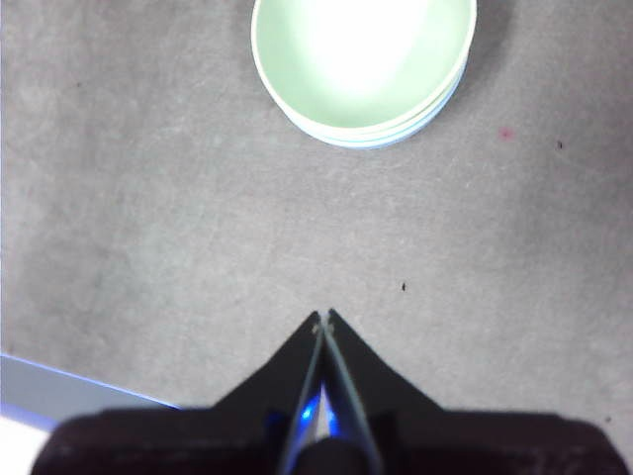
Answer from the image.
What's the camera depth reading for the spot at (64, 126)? 0.414 metres
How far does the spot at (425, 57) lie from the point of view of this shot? 0.323 metres
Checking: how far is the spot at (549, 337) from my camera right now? 0.307 metres
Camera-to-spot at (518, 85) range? 0.330 metres
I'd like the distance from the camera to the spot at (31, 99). 0.426 metres
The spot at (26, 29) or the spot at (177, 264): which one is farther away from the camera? the spot at (26, 29)
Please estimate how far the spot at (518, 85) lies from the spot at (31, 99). 0.434 metres
